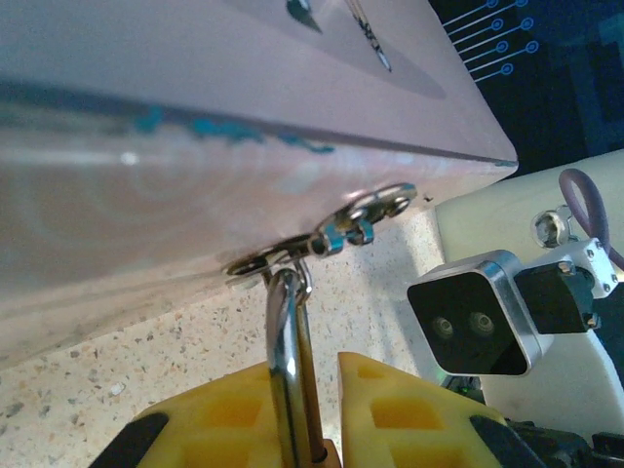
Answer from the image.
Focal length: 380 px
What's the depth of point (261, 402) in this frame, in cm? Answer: 6.8 cm.
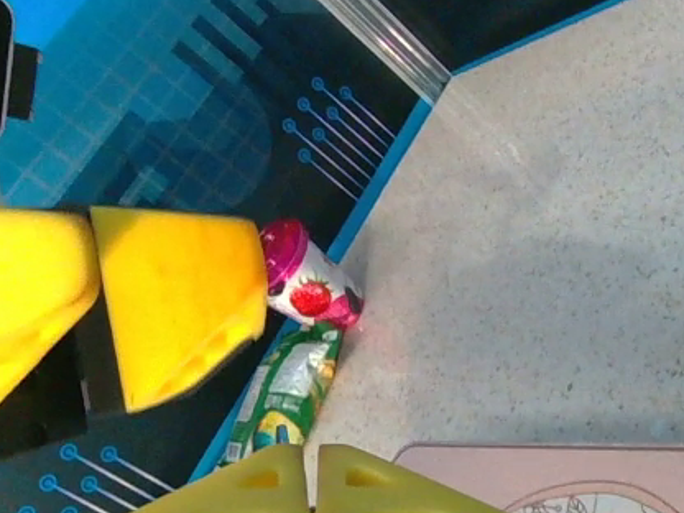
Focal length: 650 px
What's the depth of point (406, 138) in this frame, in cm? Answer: 87.8 cm.
